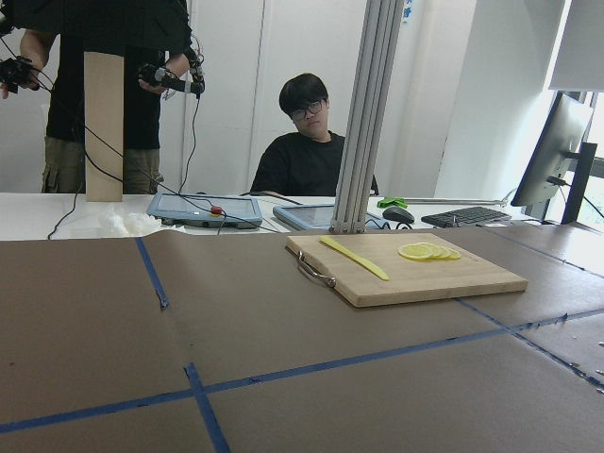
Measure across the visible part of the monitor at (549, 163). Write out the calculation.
Real size ≈ 30.9 cm
Edge pixels: (533, 204), (576, 101)
Size in pixels = √((576 - 533)² + (204 - 101)²) = 112 px
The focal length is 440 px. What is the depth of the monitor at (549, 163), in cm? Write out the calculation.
Distance from the camera = focal length × real size / size in pixels = 440 × 30.9 / 112 = 121.4 cm
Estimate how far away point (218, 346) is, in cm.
44.8
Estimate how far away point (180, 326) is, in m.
0.476
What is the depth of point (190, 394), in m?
0.373
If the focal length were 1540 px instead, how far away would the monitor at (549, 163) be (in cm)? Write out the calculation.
Distance from the camera = focal length × real size / size in pixels = 1540 × 30.9 / 112 = 424.9 cm
